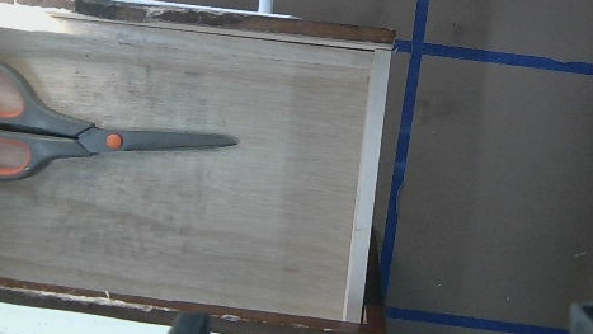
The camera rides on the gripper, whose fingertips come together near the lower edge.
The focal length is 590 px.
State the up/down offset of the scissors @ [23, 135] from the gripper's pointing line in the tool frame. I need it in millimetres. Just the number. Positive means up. 16
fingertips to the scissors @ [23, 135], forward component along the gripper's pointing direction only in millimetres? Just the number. 223
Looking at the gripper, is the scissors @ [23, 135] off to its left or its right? left
